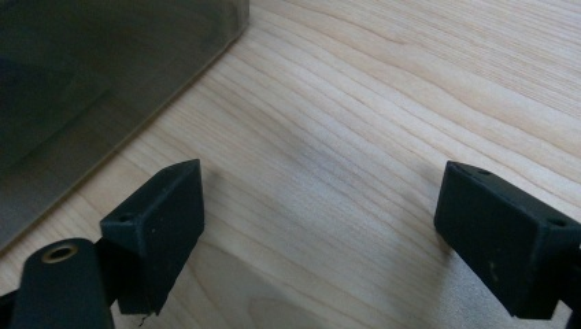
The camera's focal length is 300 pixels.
Operator: What's the distance from my viewpoint to the box wall at column 103, row 76?
Robot: 9 cm
Operator: Give me the depth of point column 161, row 198.
Robot: 7 cm
Operator: So how far away from us is point column 520, row 30 in this picture?
Robot: 15 cm
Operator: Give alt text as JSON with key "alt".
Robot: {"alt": "Two black gripper fingers over a pale wood-grain surface, with a dark translucent object at the upper left"}
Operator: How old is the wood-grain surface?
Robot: Can't tell from the photo.
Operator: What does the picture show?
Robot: A robot gripper's two black fingers are held open above a light wood-grain surface, with part of a greyish, see-through, box-like object in the upper left corner.
Operator: Which has the larger depth value, point column 465, row 118 or point column 156, row 174?
Robot: Point column 465, row 118
